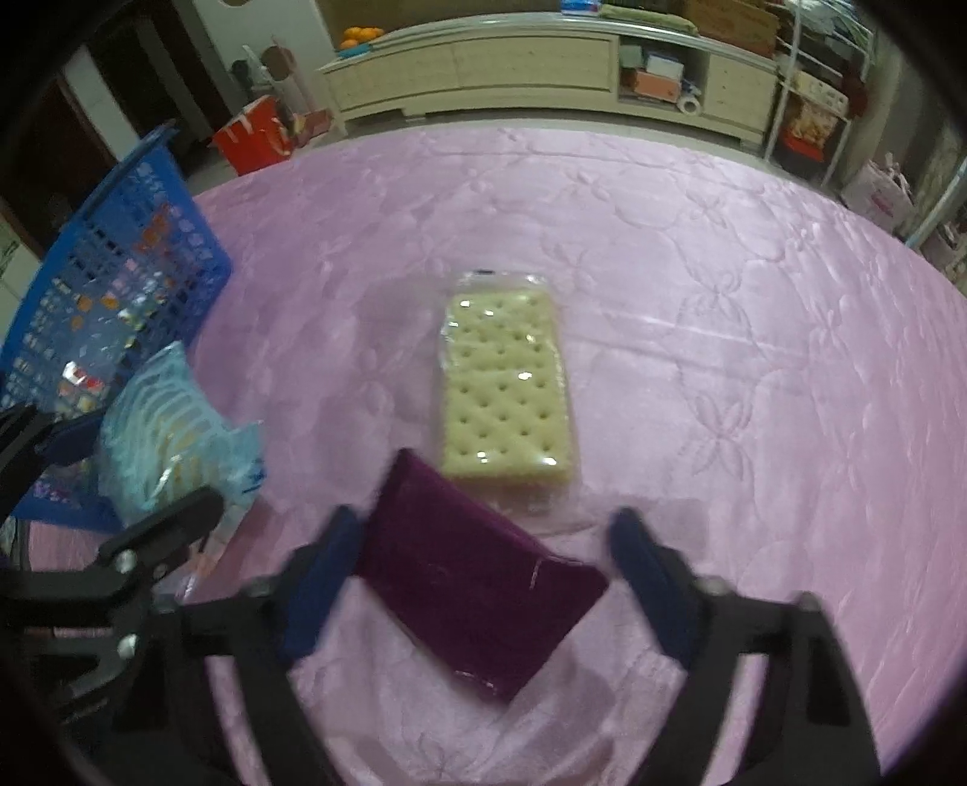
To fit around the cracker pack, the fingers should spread 4.3 cm.
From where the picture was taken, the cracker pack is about 12.2 cm away.
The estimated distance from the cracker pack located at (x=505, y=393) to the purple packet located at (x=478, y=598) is 6.5 cm.
